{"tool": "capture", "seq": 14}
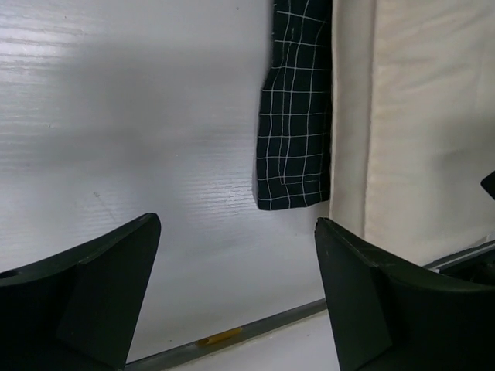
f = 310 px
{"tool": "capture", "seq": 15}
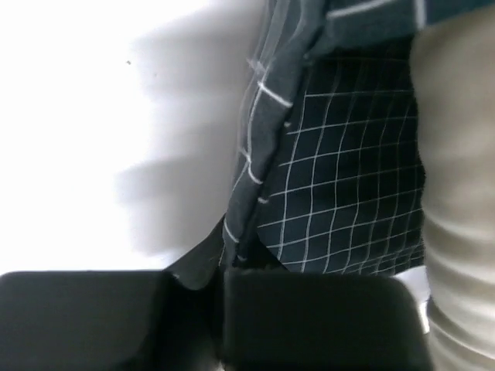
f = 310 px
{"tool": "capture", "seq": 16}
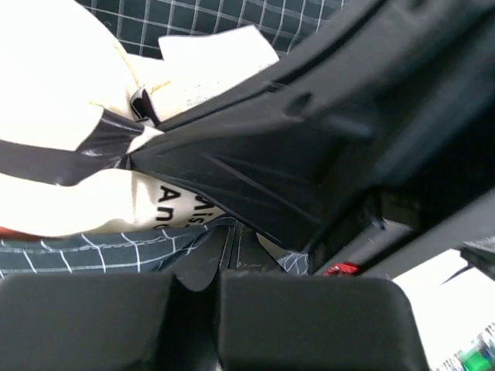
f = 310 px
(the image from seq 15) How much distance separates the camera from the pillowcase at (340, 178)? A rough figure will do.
Somewhere near 19 centimeters.
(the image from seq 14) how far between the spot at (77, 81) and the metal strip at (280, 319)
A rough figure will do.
About 26 centimeters apart.
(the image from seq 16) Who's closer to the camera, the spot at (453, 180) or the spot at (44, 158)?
That would be the spot at (453, 180).
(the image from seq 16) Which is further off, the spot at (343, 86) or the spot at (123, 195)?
The spot at (123, 195) is farther.
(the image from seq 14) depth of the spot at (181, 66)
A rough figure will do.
Its depth is about 18 centimeters.
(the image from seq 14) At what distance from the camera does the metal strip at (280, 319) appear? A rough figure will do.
Roughly 30 centimeters from the viewpoint.
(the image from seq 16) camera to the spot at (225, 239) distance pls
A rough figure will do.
The camera is 11 centimeters from the spot at (225, 239).
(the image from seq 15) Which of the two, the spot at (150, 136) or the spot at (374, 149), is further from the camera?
That's the spot at (374, 149).
